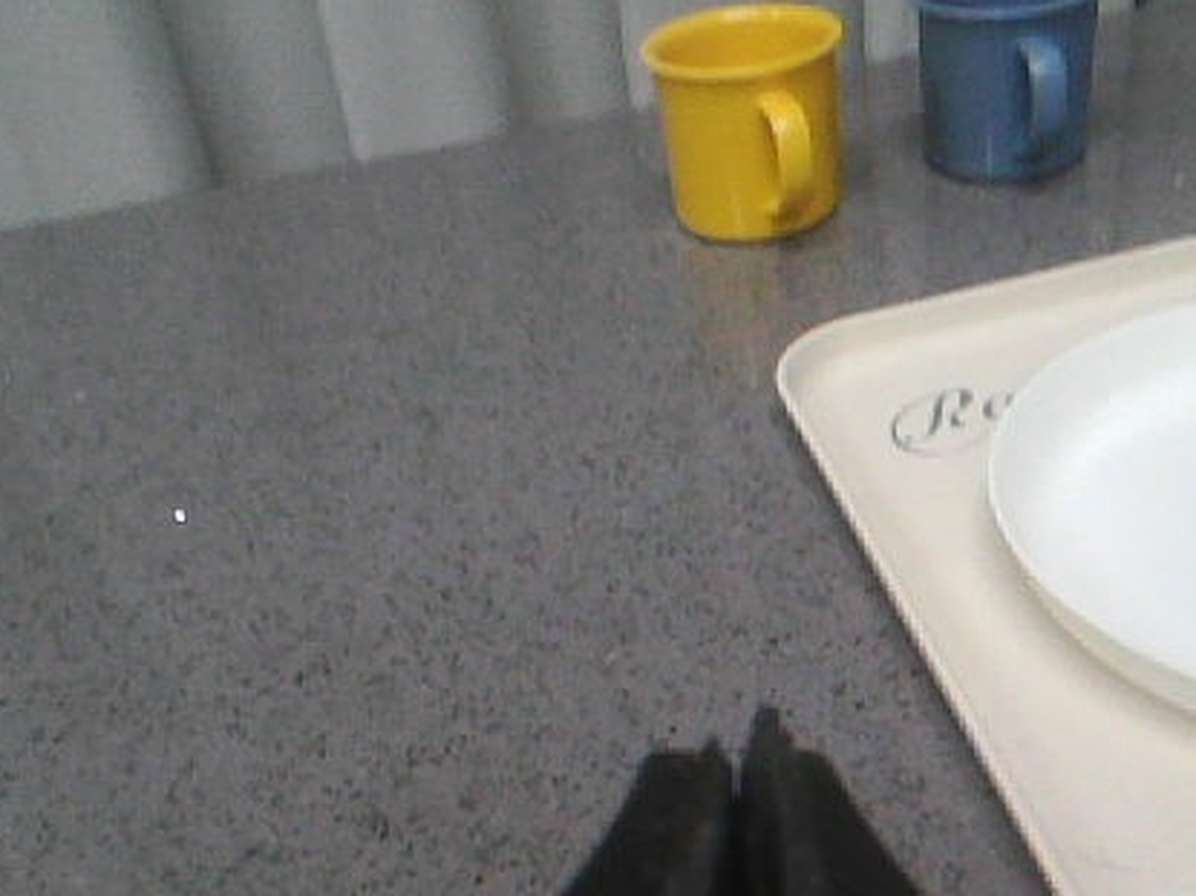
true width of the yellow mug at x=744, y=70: 6.9 centimetres.
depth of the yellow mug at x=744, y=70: 52.3 centimetres.
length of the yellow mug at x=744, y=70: 9.7 centimetres.
